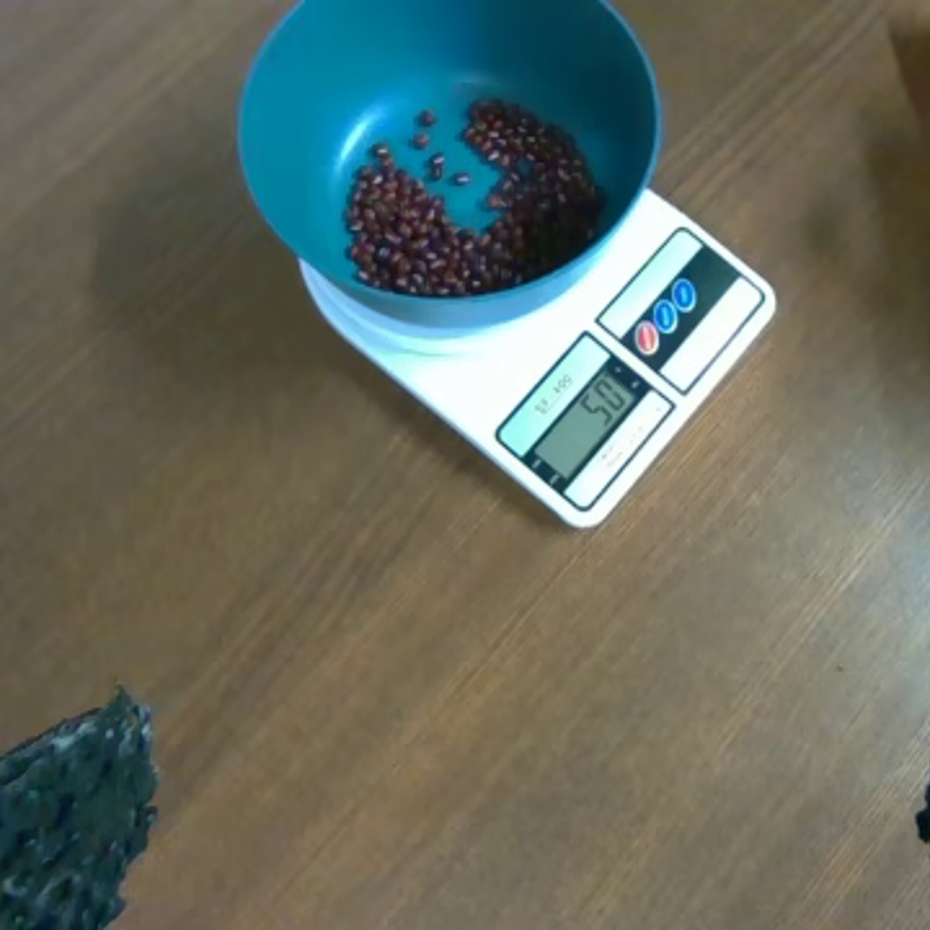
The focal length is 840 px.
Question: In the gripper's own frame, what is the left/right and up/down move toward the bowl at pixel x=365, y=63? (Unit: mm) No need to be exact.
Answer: Left by 87 millimetres, then up by 70 millimetres

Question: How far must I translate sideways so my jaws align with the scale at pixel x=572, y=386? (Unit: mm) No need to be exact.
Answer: Right by 8 millimetres

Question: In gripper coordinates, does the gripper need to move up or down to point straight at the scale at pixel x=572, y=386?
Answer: Down

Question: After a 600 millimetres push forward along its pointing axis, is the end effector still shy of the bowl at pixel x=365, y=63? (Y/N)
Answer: N

